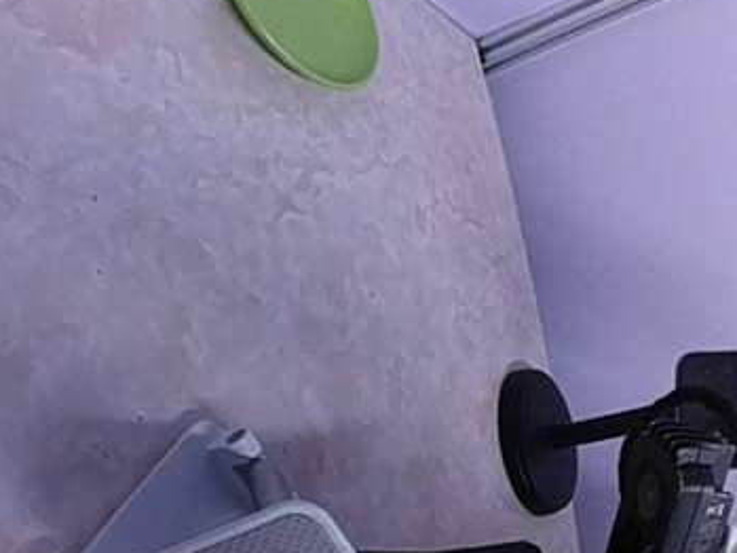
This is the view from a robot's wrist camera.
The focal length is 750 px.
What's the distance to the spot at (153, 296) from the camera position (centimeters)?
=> 29.9 centimeters
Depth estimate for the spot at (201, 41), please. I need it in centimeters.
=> 37.3 centimeters
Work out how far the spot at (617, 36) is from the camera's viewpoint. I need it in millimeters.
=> 716 millimeters
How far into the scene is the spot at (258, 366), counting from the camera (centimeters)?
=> 33.8 centimeters
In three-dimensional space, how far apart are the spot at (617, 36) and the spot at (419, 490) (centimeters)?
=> 53.0 centimeters
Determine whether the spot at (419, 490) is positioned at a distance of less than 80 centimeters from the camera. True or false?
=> true
